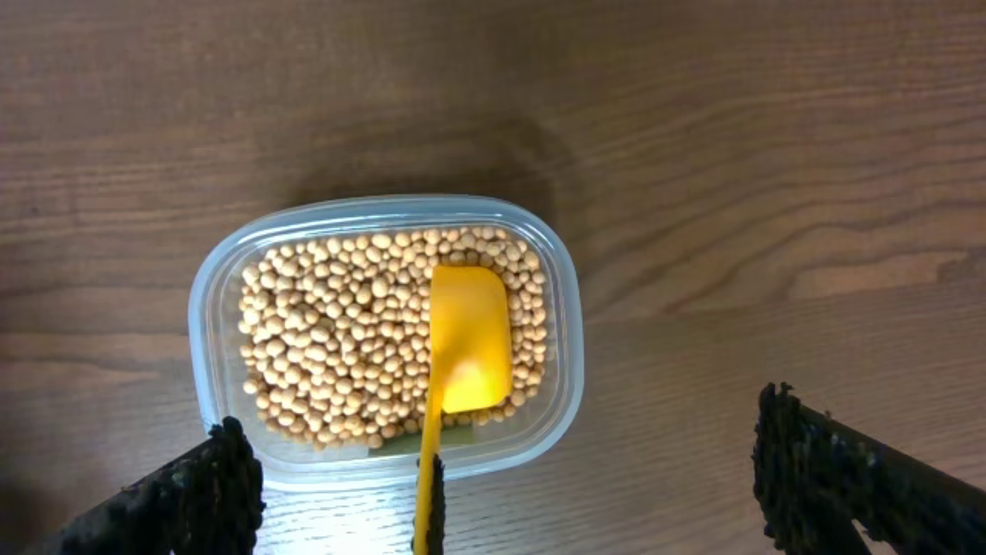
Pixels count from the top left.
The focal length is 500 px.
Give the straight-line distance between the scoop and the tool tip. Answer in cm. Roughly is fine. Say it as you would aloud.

eleven centimetres

